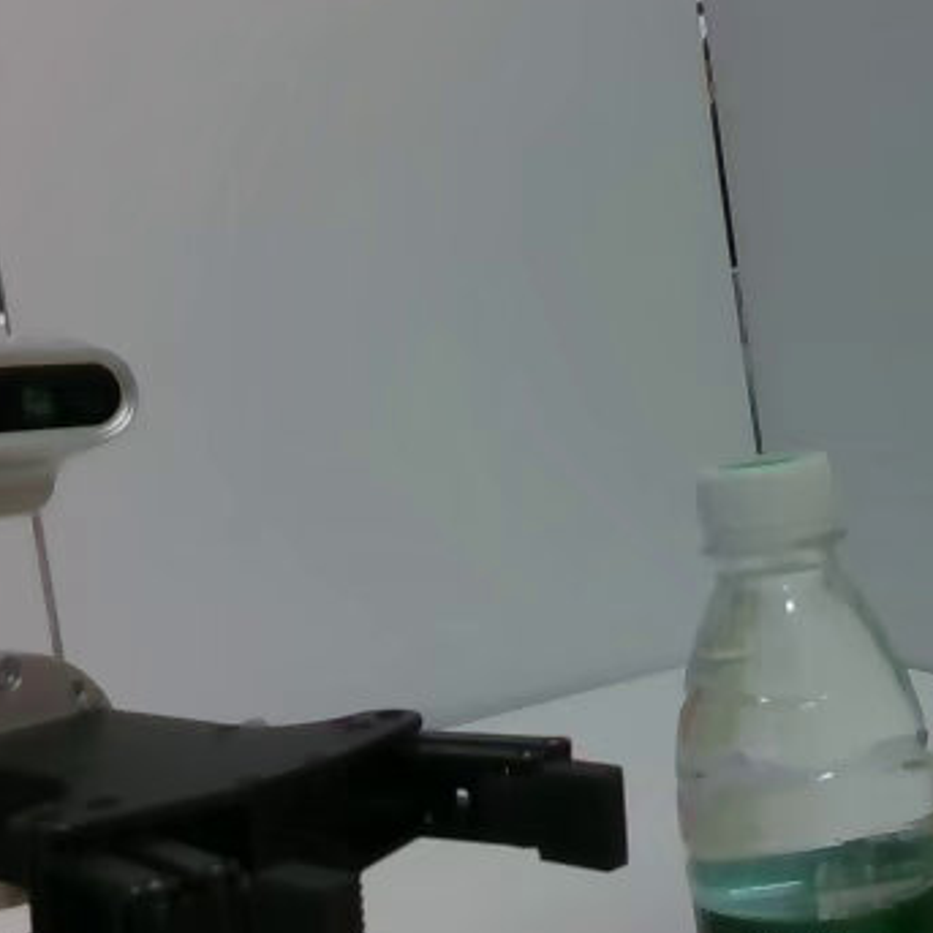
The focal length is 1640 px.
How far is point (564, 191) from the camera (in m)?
0.942
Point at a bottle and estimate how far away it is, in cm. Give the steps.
Location: (806, 825)
Endpoints: (678, 768), (927, 740)
Apparent span = sqrt((927 - 678)**2 + (768 - 740)**2) = 251 px
Real span ~ 5.7 cm
Depth = focal length * real span / apparent span = 1640 * 5.7 / 251 = 37.2 cm
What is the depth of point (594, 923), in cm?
59.2
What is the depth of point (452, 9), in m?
0.909
